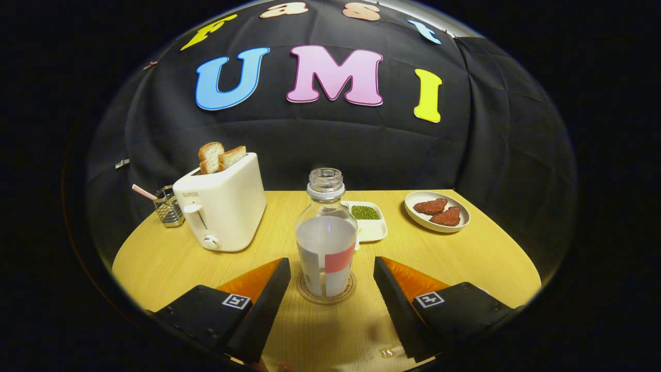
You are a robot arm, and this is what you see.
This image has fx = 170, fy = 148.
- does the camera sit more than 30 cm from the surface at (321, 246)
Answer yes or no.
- no
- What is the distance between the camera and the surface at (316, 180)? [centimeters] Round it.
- 13 cm
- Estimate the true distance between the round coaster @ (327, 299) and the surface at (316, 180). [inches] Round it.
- 8 in
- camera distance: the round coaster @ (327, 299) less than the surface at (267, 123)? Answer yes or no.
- yes
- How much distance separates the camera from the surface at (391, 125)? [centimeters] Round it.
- 59 cm
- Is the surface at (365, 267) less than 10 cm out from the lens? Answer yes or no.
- no
